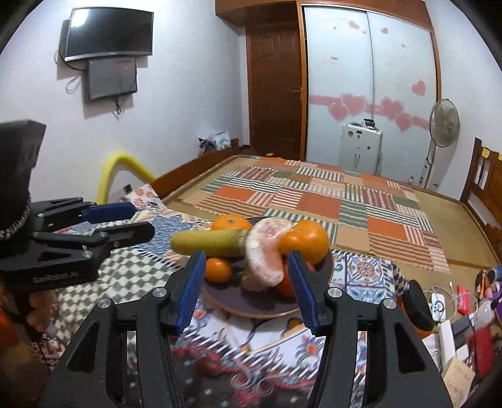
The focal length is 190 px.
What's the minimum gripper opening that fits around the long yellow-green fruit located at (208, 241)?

about 3.4 centimeters

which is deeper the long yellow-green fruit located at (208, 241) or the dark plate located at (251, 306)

the long yellow-green fruit

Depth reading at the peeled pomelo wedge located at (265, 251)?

about 21.1 centimeters

